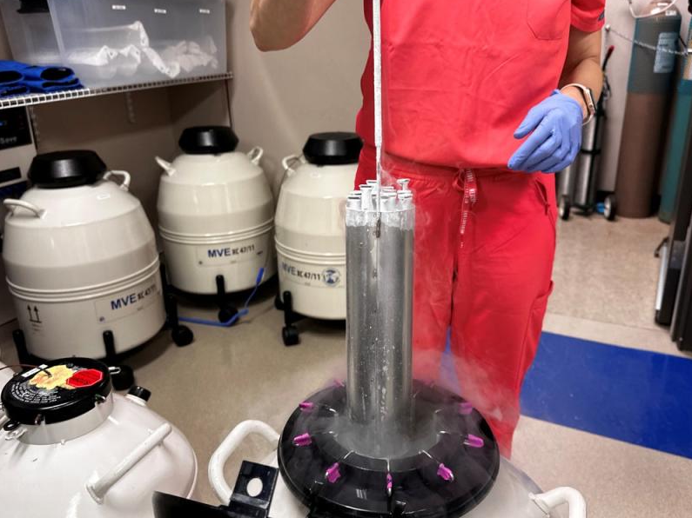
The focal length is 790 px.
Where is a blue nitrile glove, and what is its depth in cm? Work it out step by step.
Pixel: (549, 136)
Opposite edges: (527, 170), (573, 98)
Size in pixels = sqrt((573 - 527)**2 + (170 - 98)**2) = 85 px
True size ~ 13.5 cm
Distance from the camera = focal length * true size / size in pixels = 790 * 13.5 / 85 = 125.5 cm
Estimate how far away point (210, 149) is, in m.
2.712
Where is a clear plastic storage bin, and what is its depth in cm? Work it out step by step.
Pixel: (117, 29)
Opposite edges: (4, 21), (224, 38)
Size in pixels = sqrt((224 - 4)**2 + (38 - 21)**2) = 221 px
True size ~ 69.2 cm
Distance from the camera = focal length * true size / size in pixels = 790 * 69.2 / 221 = 247.4 cm
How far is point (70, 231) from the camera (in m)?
2.245
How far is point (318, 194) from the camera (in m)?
2.513
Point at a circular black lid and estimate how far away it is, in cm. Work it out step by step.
Pixel: (56, 391)
Opposite edges: (3, 405), (110, 376)
Size in pixels = sqrt((110 - 3)**2 + (405 - 376)**2) = 111 px
True size ~ 19.0 cm
Distance from the camera = focal length * true size / size in pixels = 790 * 19.0 / 111 = 135.2 cm
